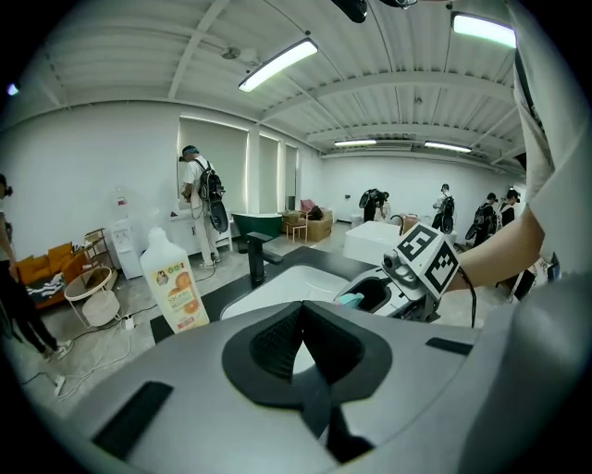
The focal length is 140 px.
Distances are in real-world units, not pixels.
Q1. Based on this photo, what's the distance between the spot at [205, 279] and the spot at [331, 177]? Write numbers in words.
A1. Sixteen feet

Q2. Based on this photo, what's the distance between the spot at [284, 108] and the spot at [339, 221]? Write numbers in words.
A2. Fourteen feet

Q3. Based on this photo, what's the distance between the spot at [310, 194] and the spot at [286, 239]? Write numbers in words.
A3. Eight feet

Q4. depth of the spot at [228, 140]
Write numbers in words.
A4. Eight feet

